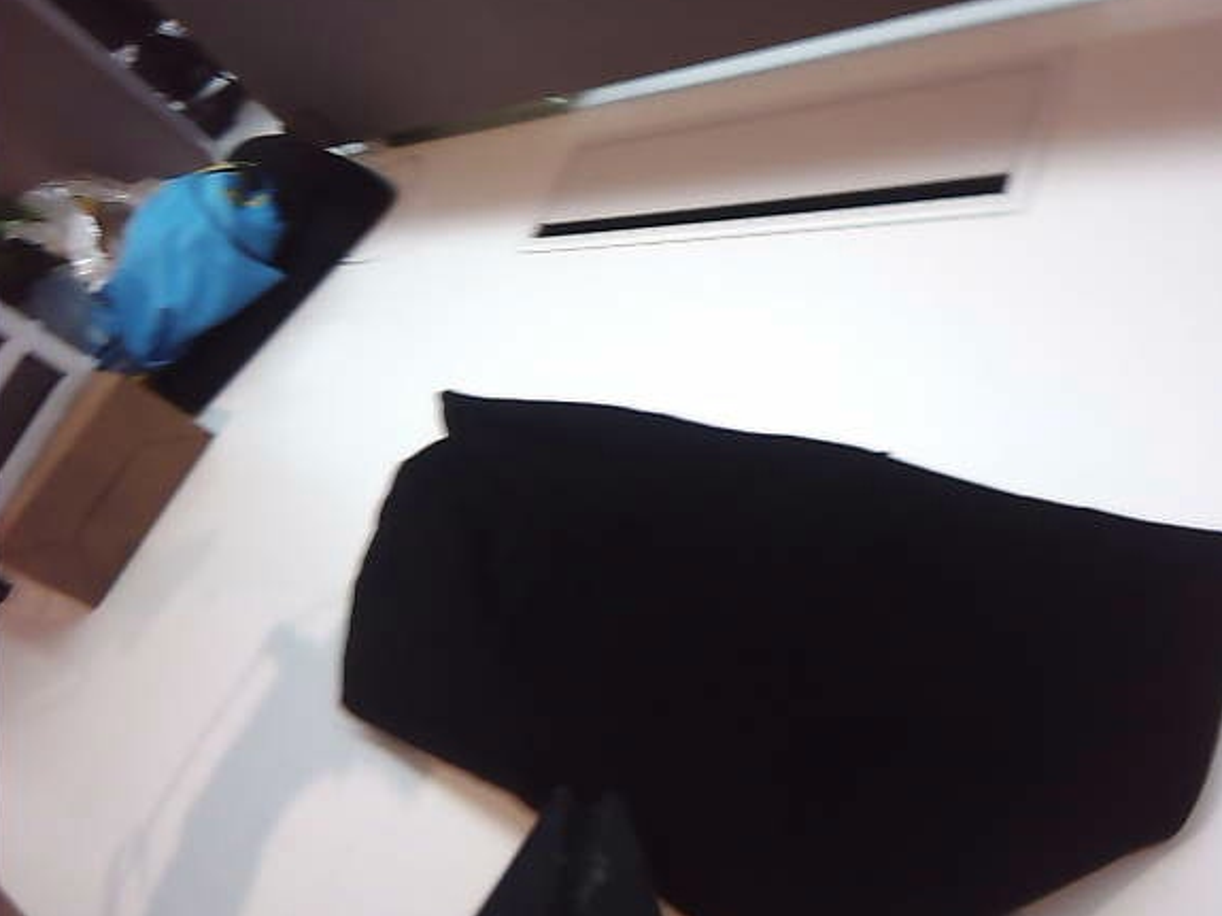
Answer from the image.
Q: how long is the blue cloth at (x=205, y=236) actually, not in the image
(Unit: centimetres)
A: ~19 cm
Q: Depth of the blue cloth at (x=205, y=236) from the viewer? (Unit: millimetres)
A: ~875 mm
